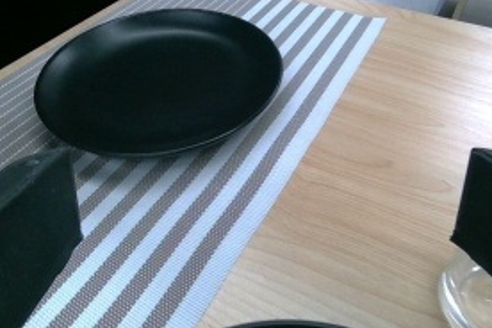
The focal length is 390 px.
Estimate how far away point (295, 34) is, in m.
0.422
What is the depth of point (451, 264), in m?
0.226
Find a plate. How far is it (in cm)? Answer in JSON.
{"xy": [157, 82], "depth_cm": 35.9}
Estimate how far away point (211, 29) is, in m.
0.398
